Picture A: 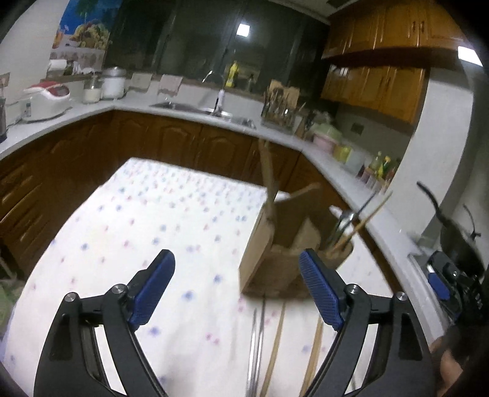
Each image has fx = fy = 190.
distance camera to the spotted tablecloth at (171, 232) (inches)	13.7
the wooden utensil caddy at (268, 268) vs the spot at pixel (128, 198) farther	spot at pixel (128, 198)
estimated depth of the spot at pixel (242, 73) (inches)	58.0
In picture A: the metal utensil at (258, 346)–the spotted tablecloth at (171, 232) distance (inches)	10.1
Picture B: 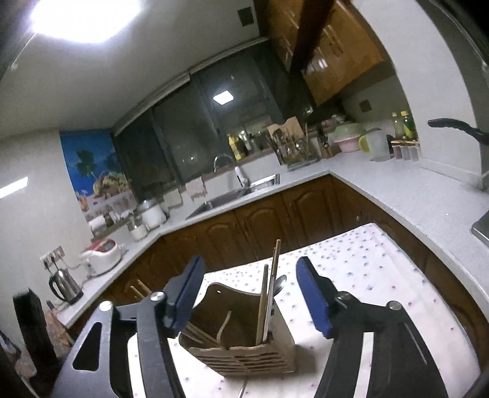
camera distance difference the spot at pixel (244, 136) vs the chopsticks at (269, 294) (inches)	62.1
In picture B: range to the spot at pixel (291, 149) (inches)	56.8
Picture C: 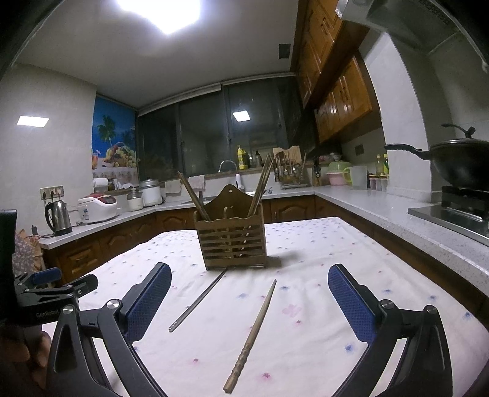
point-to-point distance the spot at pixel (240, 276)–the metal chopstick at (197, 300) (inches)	4.2
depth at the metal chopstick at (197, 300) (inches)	11.2
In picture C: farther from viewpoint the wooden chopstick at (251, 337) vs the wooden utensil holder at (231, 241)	wooden utensil holder
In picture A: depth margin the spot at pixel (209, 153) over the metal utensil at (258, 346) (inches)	41.7
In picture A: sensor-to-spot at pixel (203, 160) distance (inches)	50.7
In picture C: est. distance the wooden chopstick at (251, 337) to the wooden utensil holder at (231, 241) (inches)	8.8
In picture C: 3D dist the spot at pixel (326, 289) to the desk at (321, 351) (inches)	5.1
